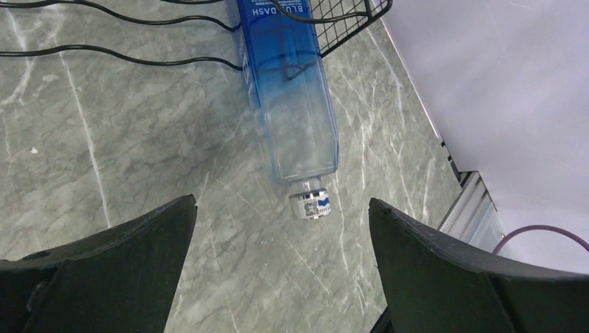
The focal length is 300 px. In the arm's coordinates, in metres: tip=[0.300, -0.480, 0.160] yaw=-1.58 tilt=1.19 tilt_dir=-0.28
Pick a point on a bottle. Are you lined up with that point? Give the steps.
Bottle: at (278, 45)
Where the gripper would land if lowered vertically: (197, 215)
Error right in the image ≈ 0.031 m
Error up in the image ≈ 0.134 m
Image right, in the arm's axes = (cos(yaw), sin(yaw)) = (cos(-1.58), sin(-1.58)) = (-0.009, -1.000)
Image up, in the arm's axes = (-sin(yaw), cos(yaw)) = (1.000, -0.009)
Move = error right × image right + error up × image up = 0.031 × (-0.009, -1.000) + 0.134 × (1.000, -0.009) = (0.134, -0.032) m
New position = tip + move = (0.300, -0.480) + (0.134, -0.032) = (0.434, -0.512) m
Length of the move = √(0.134² + (-0.032)²) = 0.138 m
Lined up (within 0.02 m)? 0.138 ≥ 0.02, so no
